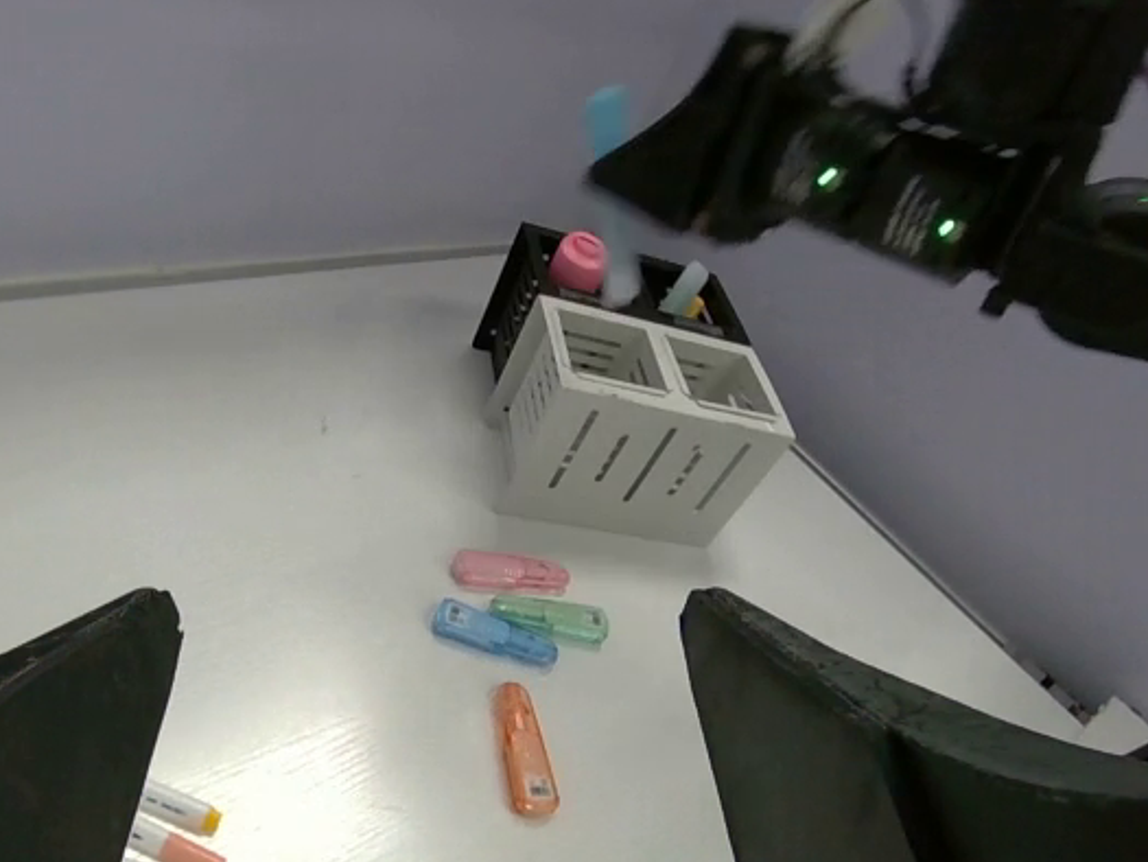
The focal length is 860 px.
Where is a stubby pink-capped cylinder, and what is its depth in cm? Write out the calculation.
Location: (578, 263)
Edges: (555, 253), (605, 269)
Apparent span = sqrt((605 - 555)^2 + (269 - 253)^2) = 52 px
Real span: about 4.0 cm
Depth = focal length * real span / apparent span = 860 * 4.0 / 52 = 66.2 cm
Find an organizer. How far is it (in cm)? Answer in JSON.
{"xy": [641, 427], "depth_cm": 60.2}
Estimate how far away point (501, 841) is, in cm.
47.3
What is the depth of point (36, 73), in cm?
58.9
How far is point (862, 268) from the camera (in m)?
0.821
